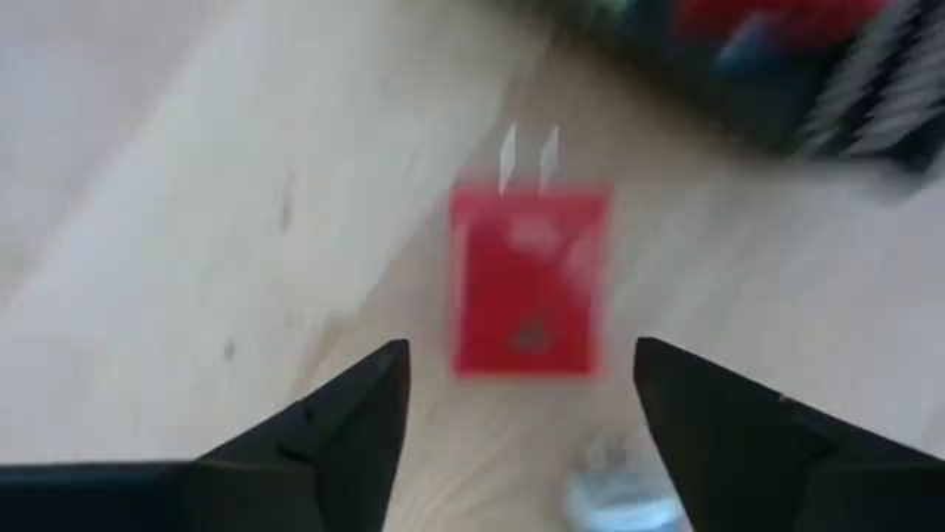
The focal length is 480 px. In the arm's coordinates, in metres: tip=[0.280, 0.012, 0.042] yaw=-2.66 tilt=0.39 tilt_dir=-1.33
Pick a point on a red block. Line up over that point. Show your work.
Red block: at (530, 278)
Going straight down, the gripper lands at: (499, 338)
Gap right in the picture: about 0.008 m
Gap up in the picture: about 0.018 m
Picture right, in the arm's axes = (cos(yaw), sin(yaw)) = (cos(-2.66), sin(-2.66)) = (-0.886, -0.463)
Picture up, in the arm's axes = (-sin(yaw), cos(yaw)) = (0.463, -0.886)
Move = gap right * picture right + gap up * picture up = 0.008 * (-0.886, -0.463) + 0.018 * (0.463, -0.886) = (0.001, -0.020) m
New position = tip + move = (0.280, 0.012) + (0.001, -0.020) = (0.281, -0.008) m
Distance to move = sqrt(0.001^2 + (-0.020)^2) = 0.02002 m
Lined up already (within 0.02 m)? 0.02002 >= 0.02, so no
